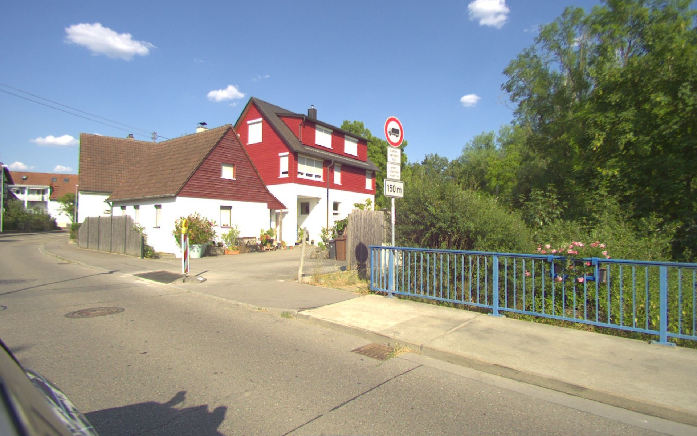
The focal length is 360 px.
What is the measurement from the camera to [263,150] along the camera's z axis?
2595cm

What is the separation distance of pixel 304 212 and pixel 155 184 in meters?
11.4

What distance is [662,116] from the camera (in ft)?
40.3

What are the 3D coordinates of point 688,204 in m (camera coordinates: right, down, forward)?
(9.73, -0.34, 10.20)

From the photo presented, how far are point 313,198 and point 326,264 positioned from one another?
1063cm

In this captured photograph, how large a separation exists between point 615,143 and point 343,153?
19.8 metres

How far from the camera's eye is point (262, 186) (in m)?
22.3

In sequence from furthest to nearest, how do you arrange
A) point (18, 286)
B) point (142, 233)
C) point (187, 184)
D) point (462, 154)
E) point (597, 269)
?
point (462, 154), point (187, 184), point (142, 233), point (18, 286), point (597, 269)

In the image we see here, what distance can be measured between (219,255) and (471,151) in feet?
136

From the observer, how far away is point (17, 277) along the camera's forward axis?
11.4m

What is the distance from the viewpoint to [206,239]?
17390 millimetres

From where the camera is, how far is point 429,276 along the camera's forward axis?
7.77 m

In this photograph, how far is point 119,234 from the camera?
1765 centimetres

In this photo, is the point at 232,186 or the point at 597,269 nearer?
the point at 597,269

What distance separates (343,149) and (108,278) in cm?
2044

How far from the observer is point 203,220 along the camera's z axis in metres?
19.0

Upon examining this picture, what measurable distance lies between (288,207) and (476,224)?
59.8 ft

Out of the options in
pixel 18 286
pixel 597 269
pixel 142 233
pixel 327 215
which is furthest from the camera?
pixel 327 215

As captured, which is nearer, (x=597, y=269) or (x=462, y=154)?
(x=597, y=269)

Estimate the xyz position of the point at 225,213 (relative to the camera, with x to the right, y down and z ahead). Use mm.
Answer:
(-6592, -158, 20239)

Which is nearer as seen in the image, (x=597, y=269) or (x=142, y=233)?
(x=597, y=269)

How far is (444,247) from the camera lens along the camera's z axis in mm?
7310

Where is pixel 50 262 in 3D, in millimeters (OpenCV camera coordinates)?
(-13822, 2095, 17112)
